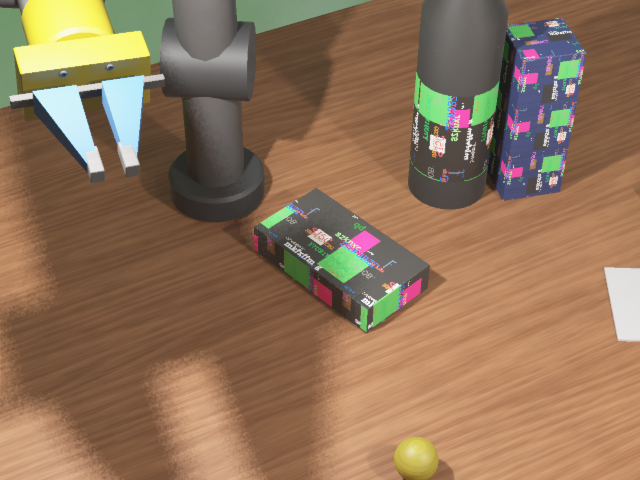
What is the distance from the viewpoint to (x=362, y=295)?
1212 millimetres

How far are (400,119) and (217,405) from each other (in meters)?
0.485

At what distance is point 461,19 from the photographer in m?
1.199

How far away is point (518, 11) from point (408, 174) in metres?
0.396

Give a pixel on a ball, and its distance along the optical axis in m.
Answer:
(416,459), 1.067 m

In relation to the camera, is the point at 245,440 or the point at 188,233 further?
the point at 188,233

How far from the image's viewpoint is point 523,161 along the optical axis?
4.386 feet

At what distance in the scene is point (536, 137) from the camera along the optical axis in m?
1.317

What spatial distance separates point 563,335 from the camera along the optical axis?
1224 millimetres

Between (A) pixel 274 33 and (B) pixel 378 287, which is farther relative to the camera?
(A) pixel 274 33

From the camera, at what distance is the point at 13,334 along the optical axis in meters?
1.217

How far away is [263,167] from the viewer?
1362 mm

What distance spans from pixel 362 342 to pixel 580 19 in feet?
2.177

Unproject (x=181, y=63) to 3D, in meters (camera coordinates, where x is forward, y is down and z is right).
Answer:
(1.215, -0.176, -0.138)

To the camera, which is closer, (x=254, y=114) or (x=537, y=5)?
(x=254, y=114)

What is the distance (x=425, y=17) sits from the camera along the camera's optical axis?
4.009ft

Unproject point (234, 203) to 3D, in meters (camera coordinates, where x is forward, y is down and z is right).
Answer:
(1.324, -0.040, -0.093)

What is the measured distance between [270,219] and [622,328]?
379 millimetres
